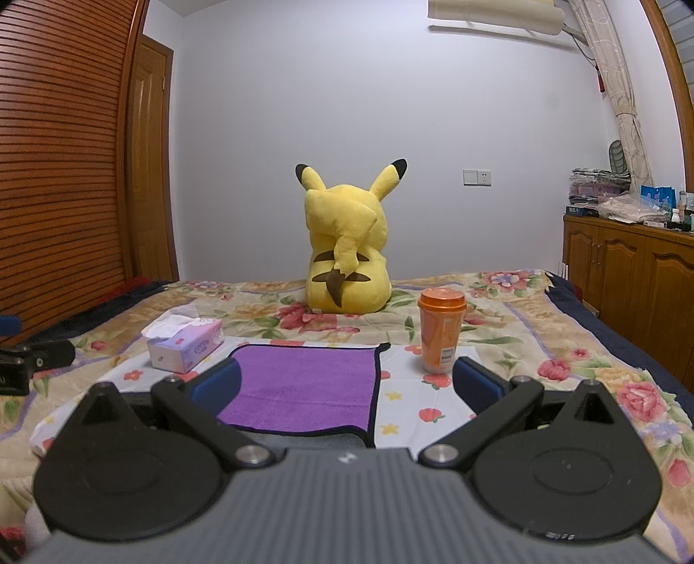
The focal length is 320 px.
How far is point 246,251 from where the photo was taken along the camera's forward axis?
2.005 metres

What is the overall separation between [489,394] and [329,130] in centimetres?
192.1

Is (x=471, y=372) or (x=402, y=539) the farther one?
(x=471, y=372)

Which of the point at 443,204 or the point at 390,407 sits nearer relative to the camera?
the point at 390,407

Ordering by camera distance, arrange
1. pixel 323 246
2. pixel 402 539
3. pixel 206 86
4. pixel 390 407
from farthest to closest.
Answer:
pixel 206 86, pixel 323 246, pixel 390 407, pixel 402 539

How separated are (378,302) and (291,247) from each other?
3.874 ft

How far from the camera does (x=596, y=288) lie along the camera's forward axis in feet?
4.427

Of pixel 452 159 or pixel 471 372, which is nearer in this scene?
pixel 471 372

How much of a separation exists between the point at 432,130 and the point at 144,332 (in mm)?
1764

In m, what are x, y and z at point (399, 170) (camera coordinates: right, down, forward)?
(0.157, -0.358, 0.955)

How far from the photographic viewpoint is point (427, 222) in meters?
1.822

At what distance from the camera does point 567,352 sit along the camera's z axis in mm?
571

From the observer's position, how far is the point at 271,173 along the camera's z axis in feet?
6.100

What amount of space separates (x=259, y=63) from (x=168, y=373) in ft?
6.536

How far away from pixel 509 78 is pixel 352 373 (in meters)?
2.007

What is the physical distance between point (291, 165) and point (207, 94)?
85.2 centimetres

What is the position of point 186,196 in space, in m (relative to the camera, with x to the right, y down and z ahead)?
(-1.127, -0.610, 1.961)

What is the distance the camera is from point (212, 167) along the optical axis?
74.34 inches

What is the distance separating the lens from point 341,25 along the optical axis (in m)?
1.559

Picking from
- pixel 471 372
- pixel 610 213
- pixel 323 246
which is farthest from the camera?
pixel 610 213

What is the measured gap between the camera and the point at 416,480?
48 mm

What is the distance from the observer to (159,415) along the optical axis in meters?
0.076

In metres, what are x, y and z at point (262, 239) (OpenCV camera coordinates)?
(-0.553, -0.286, 1.970)
